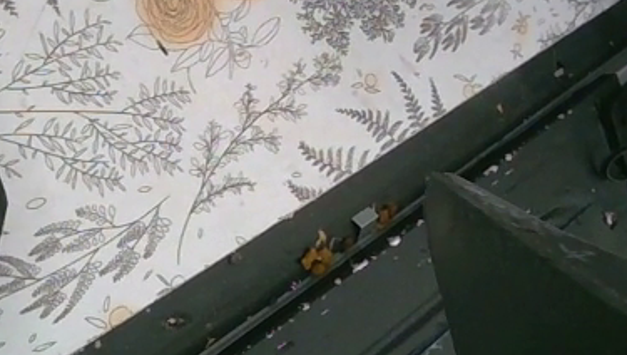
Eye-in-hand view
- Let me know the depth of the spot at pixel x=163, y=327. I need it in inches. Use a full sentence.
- Looking through the camera, the spot at pixel x=163, y=327 is about 12.8 inches away.
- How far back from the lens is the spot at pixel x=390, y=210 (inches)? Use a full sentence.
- The estimated depth of the spot at pixel x=390, y=210 from the camera is 16.2 inches.
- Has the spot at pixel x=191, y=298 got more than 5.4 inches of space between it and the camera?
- Yes
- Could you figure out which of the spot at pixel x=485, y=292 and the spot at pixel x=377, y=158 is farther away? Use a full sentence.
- Depth comparison of the spot at pixel x=485, y=292 and the spot at pixel x=377, y=158: the farther is the spot at pixel x=377, y=158.
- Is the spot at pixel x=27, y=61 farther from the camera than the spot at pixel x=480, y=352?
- Yes
